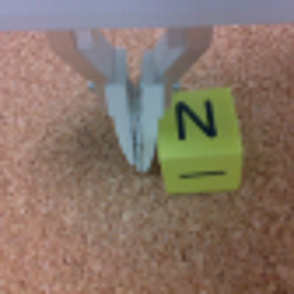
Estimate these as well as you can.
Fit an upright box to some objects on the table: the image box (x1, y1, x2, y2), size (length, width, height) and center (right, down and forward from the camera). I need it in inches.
- yellow cube: [158, 88, 242, 192], [1.4, 1.3, 1.4], [1.0, -0.1, 6.7] in

